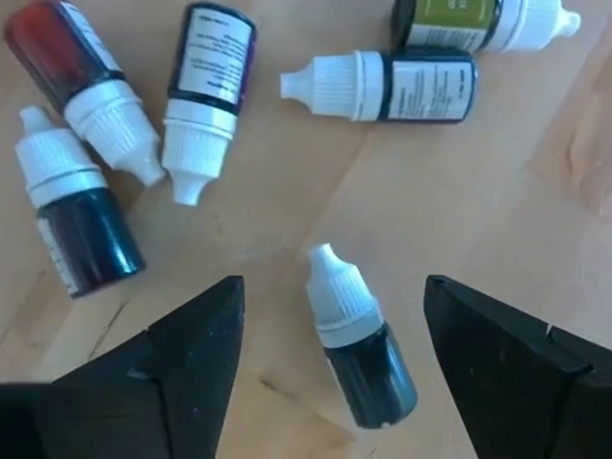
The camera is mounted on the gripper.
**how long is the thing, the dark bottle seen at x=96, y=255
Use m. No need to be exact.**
About 0.05 m.

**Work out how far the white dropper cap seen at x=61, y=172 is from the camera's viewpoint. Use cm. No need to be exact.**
Somewhere near 10 cm.

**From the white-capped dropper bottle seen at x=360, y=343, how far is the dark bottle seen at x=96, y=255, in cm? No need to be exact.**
roughly 7 cm

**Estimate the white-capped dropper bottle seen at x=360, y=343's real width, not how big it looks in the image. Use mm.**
I'd say 17 mm.

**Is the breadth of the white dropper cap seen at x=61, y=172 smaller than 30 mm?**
Yes.

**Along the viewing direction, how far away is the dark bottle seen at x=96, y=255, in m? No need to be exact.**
Maybe 0.10 m.

